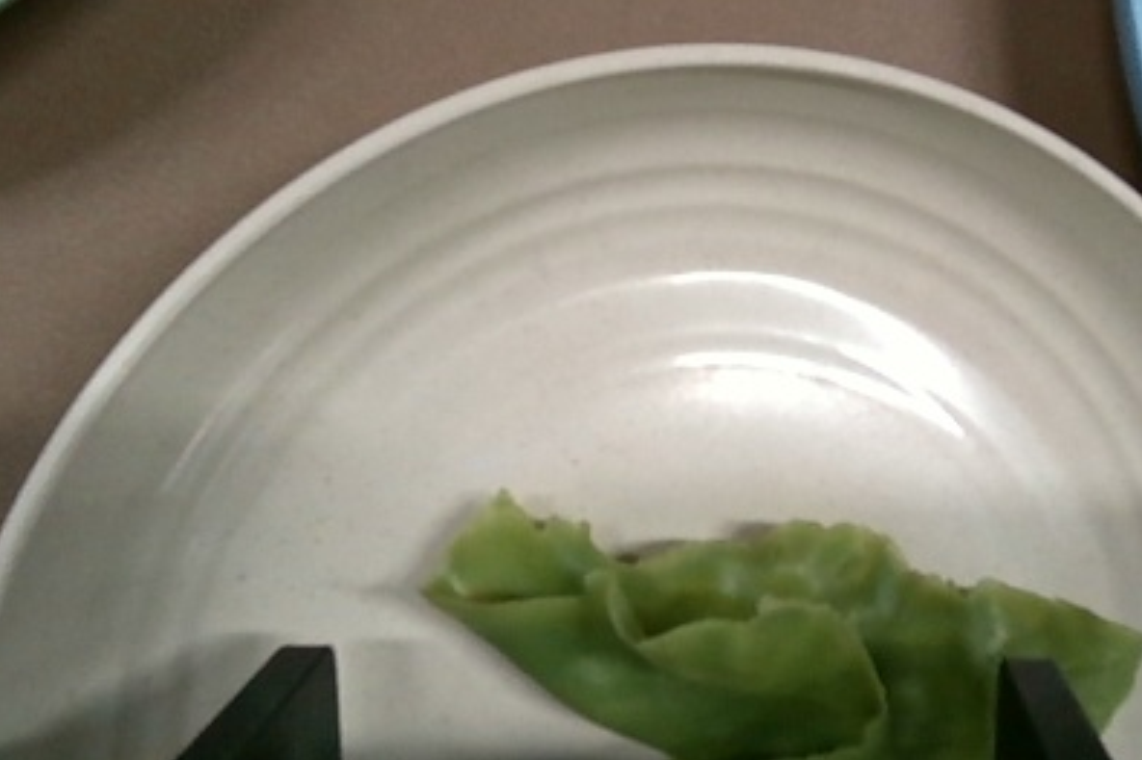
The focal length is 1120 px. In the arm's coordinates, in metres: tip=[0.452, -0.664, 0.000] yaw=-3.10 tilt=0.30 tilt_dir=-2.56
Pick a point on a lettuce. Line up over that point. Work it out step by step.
Lettuce: pixel (810, 677)
Going straight down, the gripper lands at: (670, 710)
Error right in the picture ≈ 0.012 m
Error up in the picture ≈ 0.013 m
Picture right, in the arm's axes = (cos(yaw), sin(yaw)) = (cos(-3.10), sin(-3.10)) = (-0.999, -0.042)
Picture up, in the arm's axes = (-sin(yaw), cos(yaw)) = (0.042, -0.999)
Move = error right · picture right + error up · picture up = 0.012 · (-0.999, -0.042) + 0.013 · (0.042, -0.999) = (-0.011, -0.013) m
Goal = tip + move = (0.452, -0.664) + (-0.011, -0.013) = (0.441, -0.677) m
Distance to move = √((-0.011)² + (-0.013)²) = 0.017 m
Lined up already (within 0.02 m)? 0.017 < 0.02, so yes
